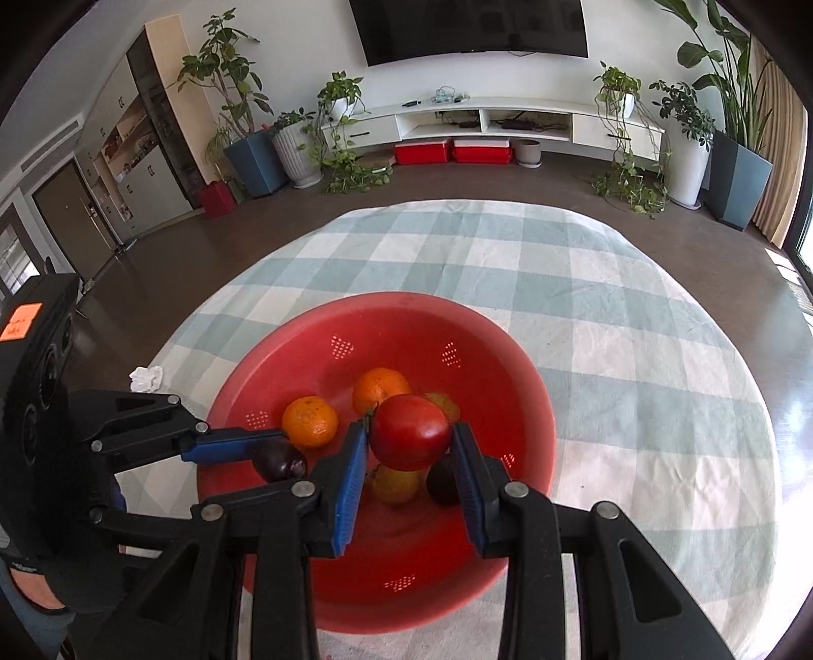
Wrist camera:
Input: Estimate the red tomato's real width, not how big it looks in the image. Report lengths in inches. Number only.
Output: 1.2
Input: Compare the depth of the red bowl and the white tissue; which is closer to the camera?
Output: red bowl
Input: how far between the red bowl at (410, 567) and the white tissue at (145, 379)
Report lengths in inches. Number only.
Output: 13.4
